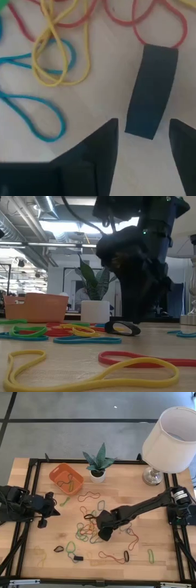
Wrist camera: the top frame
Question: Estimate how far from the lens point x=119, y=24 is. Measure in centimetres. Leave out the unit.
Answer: 11.8

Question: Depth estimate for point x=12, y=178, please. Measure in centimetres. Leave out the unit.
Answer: 3.7

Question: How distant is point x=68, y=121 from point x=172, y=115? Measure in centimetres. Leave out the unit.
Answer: 7.8

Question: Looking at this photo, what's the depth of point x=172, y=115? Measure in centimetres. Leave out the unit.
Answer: 11.8

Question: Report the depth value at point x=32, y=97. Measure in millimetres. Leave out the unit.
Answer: 148

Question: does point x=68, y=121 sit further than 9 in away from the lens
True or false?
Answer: false

